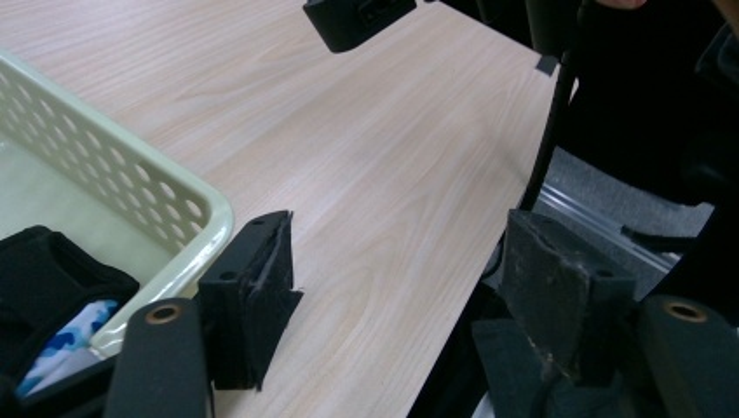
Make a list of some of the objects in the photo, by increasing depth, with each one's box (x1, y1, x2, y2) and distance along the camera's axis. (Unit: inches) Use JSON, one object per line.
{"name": "blue patterned cloth", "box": [16, 300, 119, 397], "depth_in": 5.9}
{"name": "black cloth", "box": [0, 226, 139, 383], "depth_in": 6.4}
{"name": "light green plastic basket", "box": [0, 51, 234, 357], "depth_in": 8.6}

